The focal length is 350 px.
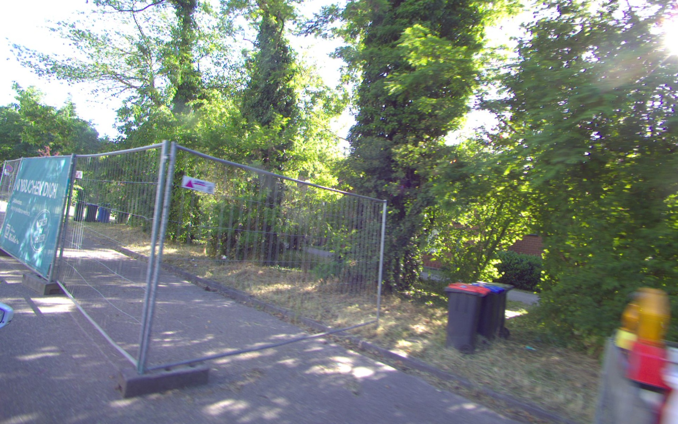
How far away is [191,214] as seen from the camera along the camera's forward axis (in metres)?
11.7

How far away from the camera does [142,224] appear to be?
14174 mm

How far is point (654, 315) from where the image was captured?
4.39 meters

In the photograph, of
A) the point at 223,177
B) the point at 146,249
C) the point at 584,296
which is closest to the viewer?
the point at 584,296

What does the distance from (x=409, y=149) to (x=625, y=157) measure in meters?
3.43

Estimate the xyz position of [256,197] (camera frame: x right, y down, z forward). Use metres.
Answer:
(-2.27, -0.62, 9.39)

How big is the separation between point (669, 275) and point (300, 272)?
25.5 feet

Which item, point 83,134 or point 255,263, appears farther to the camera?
point 83,134

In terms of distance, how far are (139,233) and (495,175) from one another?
543 inches

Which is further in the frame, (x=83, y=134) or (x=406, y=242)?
(x=83, y=134)

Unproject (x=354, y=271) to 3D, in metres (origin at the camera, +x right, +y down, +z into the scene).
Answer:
(0.30, 1.02, 7.42)

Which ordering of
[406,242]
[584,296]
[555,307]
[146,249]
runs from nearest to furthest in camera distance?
1. [584,296]
2. [555,307]
3. [406,242]
4. [146,249]

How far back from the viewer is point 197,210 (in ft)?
42.2

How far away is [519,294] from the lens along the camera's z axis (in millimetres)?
14829

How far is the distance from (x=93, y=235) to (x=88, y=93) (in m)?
6.23

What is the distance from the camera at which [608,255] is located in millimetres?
4599

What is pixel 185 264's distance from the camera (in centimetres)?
893

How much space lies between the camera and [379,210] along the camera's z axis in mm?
7442

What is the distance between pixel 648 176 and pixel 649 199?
42.7 inches

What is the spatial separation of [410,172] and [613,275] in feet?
15.6

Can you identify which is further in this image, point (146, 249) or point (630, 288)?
point (146, 249)

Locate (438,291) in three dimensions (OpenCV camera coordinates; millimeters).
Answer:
(2850, 1954, 10158)

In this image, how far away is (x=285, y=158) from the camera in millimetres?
8988
